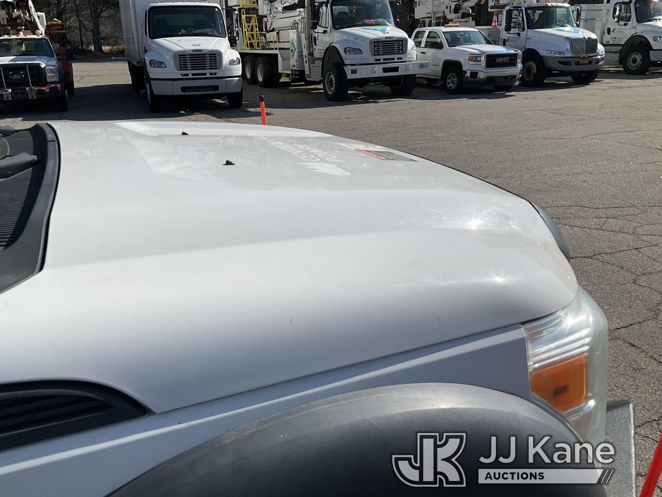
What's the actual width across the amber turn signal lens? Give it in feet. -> 0.4 ft
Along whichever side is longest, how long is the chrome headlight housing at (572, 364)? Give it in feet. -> 1.2 ft
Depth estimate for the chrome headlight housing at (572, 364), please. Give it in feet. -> 6.6 ft
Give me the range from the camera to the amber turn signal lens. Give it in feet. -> 6.6 ft
